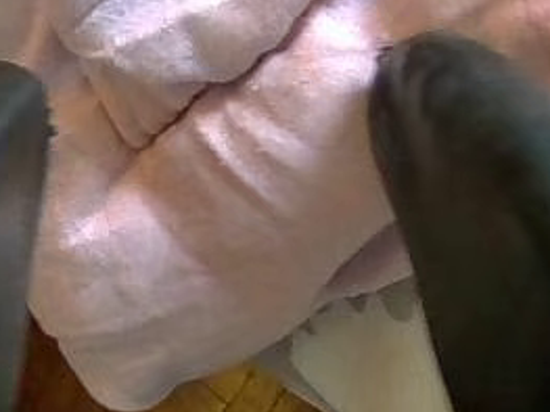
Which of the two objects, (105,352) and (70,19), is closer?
(70,19)

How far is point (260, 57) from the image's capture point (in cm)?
11.0

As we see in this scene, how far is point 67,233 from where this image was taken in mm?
122

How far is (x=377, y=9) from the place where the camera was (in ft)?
0.347

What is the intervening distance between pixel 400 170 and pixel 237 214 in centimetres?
2.4

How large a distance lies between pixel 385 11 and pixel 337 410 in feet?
0.238

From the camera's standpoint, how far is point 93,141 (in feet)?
0.396

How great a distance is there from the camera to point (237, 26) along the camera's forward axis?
0.103 metres

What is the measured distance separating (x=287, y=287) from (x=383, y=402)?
0.098 feet

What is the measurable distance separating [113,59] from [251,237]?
3.1cm

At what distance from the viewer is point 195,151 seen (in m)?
0.112

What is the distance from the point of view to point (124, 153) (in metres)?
0.122

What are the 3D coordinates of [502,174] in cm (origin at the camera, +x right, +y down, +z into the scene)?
(2.0, -0.3, 7.8)

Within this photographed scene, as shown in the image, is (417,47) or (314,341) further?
(314,341)

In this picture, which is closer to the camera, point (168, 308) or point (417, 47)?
point (417, 47)

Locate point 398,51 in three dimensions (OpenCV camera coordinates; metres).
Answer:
(0.014, -0.019, 0.102)

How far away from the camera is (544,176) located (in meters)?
0.074

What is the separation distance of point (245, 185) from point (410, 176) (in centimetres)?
2.3

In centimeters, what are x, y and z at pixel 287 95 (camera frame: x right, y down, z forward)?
(0.1, -1.4, 10.7)

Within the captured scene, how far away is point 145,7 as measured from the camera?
0.104 m

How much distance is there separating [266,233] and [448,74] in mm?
34
